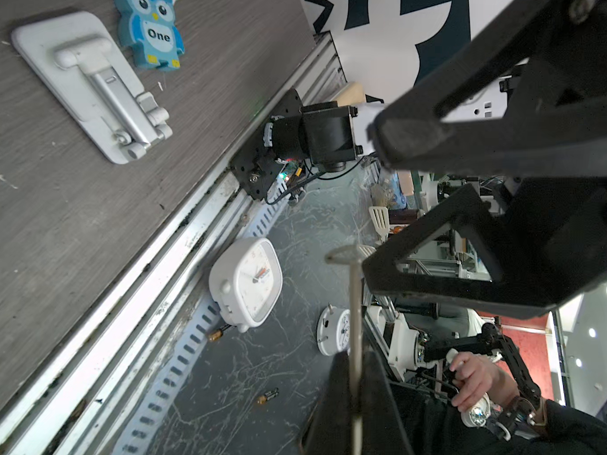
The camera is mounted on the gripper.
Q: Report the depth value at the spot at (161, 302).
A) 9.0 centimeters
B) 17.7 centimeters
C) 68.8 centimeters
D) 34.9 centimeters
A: D) 34.9 centimeters
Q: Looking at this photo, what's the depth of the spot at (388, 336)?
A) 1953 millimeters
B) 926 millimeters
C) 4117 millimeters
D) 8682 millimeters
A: B) 926 millimeters
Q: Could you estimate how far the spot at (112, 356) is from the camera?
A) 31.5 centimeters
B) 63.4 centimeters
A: A) 31.5 centimeters
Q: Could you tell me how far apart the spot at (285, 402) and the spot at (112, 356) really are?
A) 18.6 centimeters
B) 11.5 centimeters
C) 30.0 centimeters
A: C) 30.0 centimeters
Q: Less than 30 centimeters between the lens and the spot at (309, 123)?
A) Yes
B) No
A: B) No
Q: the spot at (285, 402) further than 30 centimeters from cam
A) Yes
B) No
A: A) Yes
